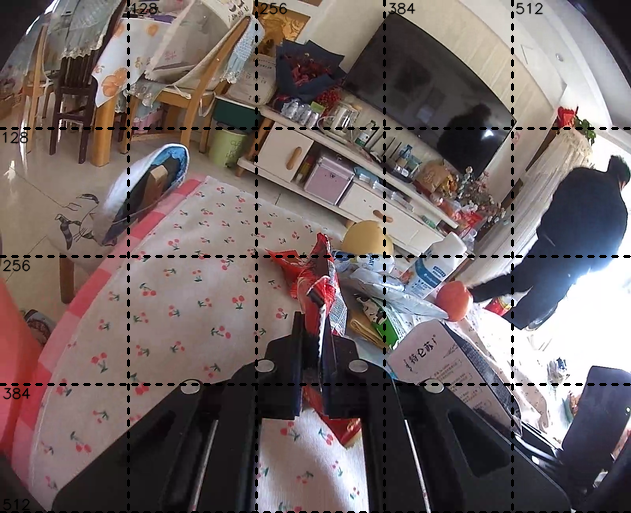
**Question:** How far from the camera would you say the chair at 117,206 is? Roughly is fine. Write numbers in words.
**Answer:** two hundred fifty-two millimetres

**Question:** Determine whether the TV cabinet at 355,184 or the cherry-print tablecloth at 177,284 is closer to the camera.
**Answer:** the cherry-print tablecloth

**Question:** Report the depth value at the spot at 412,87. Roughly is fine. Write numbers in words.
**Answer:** one thousand one hundred sixty-seven millimetres

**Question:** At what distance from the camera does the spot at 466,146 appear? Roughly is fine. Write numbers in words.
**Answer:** one thousand three hundred forty-eight millimetres

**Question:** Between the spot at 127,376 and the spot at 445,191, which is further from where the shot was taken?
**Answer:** the spot at 445,191

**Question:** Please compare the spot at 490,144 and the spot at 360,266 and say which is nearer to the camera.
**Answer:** the spot at 360,266

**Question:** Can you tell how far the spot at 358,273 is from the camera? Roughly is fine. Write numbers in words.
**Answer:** two hundred seventy-eight millimetres

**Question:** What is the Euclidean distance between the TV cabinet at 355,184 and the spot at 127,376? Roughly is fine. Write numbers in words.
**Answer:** one thousand three hundred seventy-four millimetres

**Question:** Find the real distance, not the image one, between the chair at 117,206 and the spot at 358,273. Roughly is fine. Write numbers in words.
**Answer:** three hundred thirty-eight millimetres

